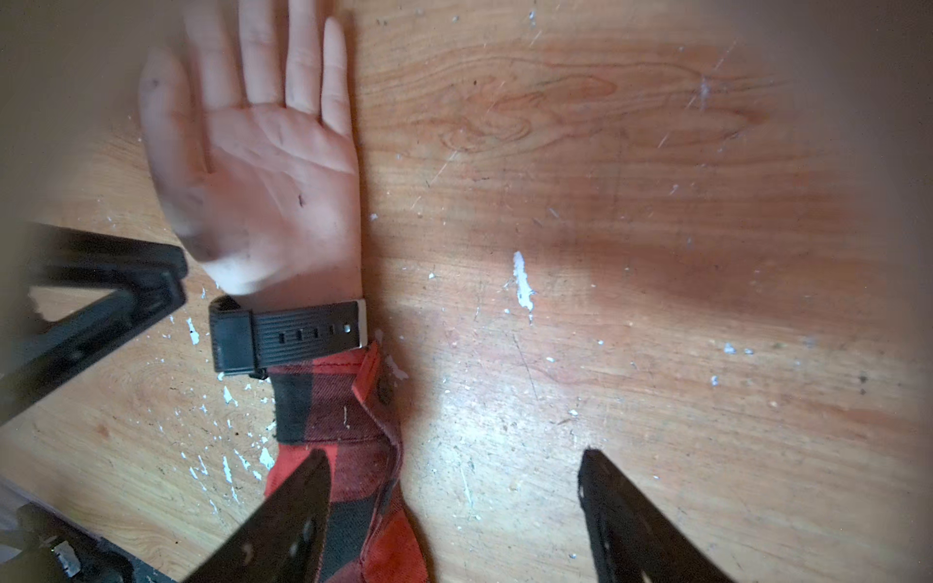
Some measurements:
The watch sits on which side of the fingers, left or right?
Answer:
Left
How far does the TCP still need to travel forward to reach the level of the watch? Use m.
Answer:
0.068 metres
